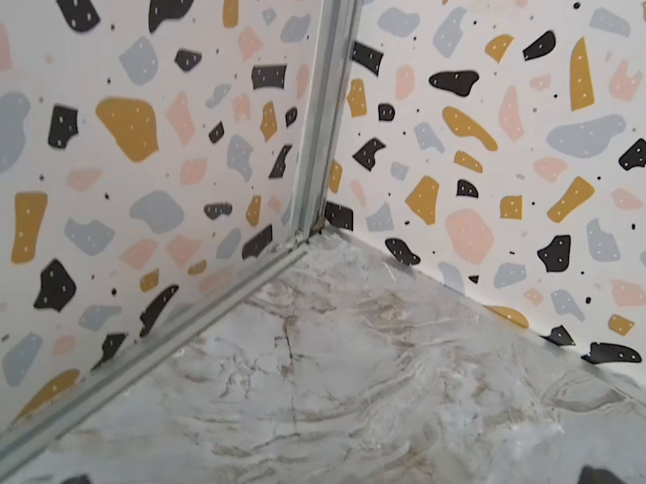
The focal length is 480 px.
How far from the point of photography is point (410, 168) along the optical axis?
55.1 cm

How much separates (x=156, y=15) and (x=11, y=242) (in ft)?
0.58

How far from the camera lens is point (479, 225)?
531mm

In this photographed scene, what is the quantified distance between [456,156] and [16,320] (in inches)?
16.64

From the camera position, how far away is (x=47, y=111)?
31.7 cm

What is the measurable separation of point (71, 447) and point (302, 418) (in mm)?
159

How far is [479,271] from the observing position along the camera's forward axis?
55.0cm

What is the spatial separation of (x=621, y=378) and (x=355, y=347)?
0.958 feet

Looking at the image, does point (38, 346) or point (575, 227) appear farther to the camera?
point (575, 227)

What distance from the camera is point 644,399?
1.519 feet

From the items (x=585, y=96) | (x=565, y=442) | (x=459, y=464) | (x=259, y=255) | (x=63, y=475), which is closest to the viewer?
(x=63, y=475)

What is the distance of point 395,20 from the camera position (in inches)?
19.70

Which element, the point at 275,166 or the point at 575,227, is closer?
the point at 575,227

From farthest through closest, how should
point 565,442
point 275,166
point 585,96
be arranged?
1. point 275,166
2. point 585,96
3. point 565,442

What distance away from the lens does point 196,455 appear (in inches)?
13.49

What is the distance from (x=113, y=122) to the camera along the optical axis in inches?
14.17

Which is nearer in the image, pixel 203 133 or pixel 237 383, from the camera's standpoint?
pixel 237 383

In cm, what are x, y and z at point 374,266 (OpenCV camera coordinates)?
(6.2, 2.6, 55.8)

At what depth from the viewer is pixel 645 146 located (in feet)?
1.37

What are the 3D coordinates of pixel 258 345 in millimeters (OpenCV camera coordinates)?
(-55, 85, 432)

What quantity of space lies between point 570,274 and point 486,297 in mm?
96

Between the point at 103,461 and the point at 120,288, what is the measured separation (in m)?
0.14

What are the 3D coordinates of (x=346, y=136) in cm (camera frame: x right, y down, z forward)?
(3.0, -12.0, 58.3)
